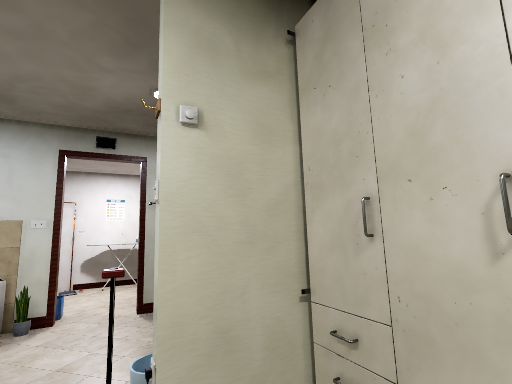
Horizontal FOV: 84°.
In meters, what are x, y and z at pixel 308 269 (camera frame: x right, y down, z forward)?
(0.270, 0.398, 1.453)

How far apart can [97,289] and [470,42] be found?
646.7 cm

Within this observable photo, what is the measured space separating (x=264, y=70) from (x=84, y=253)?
5.798 metres

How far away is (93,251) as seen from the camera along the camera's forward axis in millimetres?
5797

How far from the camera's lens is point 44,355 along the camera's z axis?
2.391 m

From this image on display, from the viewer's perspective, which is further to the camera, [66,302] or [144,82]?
[66,302]

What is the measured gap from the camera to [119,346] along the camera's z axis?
2539 mm

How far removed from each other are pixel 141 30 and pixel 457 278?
2.268m

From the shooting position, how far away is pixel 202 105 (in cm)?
132.8

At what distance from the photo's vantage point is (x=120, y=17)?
185.5cm

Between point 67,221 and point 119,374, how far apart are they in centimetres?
467.4

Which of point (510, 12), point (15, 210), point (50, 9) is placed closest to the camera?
point (510, 12)

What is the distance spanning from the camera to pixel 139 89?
2.753 metres

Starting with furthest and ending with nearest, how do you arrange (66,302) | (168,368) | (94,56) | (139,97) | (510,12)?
(66,302), (139,97), (94,56), (168,368), (510,12)

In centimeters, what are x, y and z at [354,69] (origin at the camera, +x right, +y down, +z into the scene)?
(40.8, -50.7, 117.1)

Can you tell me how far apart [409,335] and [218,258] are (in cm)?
76.2

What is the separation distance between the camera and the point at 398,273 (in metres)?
0.954

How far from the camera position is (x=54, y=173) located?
3431mm

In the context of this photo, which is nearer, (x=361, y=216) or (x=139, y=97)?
(x=361, y=216)

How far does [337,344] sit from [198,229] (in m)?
0.766

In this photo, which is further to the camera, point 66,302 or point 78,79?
point 66,302

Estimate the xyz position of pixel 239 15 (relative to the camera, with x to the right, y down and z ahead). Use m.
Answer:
(-0.088, -0.937, 1.501)

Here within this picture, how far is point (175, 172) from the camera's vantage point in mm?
1224
